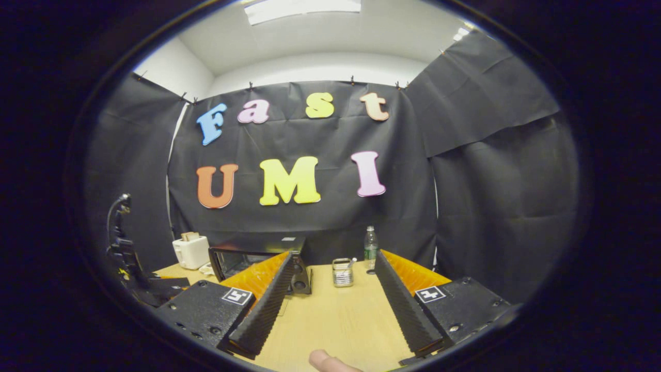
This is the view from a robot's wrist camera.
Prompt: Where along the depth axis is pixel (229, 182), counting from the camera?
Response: ~88cm

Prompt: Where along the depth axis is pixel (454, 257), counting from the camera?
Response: ~73cm

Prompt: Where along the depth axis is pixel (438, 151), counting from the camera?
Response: ~88cm

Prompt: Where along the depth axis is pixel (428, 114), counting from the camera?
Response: ~91cm

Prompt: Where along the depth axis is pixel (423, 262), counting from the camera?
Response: ~91cm

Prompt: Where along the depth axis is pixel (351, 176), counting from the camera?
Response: ~96cm

